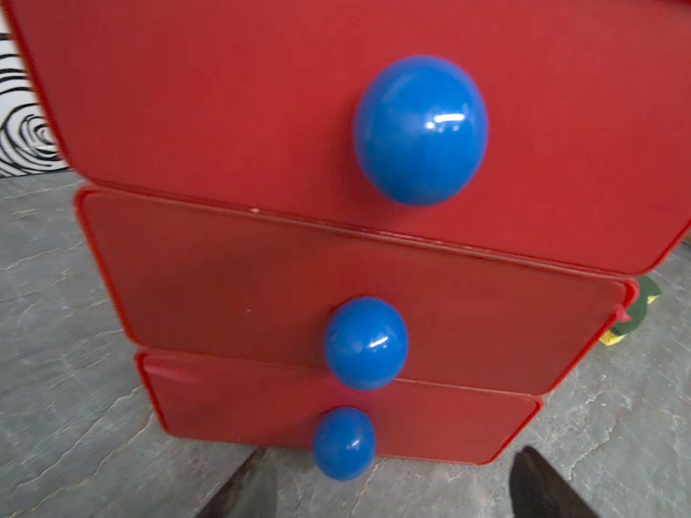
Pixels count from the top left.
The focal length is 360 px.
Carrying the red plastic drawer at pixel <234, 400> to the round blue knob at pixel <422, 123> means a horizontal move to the right in the frame.
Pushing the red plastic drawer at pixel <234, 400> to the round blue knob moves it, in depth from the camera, closer
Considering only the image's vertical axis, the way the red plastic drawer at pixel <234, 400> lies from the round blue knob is down.
